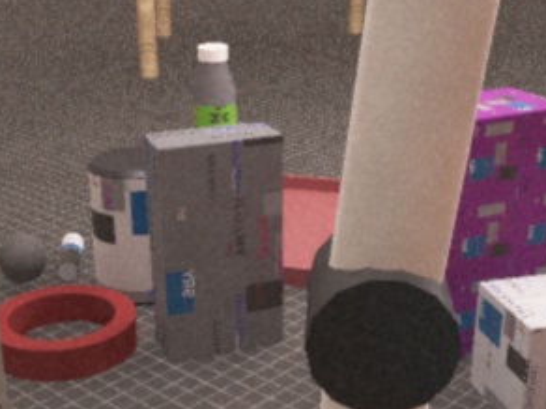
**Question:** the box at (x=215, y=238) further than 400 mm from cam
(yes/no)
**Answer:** Yes

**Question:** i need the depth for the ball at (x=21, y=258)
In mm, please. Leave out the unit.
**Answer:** 748

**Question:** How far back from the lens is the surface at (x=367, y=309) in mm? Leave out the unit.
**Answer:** 410

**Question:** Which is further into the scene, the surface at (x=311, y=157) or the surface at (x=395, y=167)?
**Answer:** surface at (x=311, y=157)

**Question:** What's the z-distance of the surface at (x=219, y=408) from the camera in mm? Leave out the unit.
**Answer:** 587

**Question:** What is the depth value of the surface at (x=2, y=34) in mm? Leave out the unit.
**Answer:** 1912

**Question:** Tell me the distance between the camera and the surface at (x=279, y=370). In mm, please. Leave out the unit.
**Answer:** 631

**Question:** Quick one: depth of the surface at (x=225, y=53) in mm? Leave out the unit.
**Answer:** 975

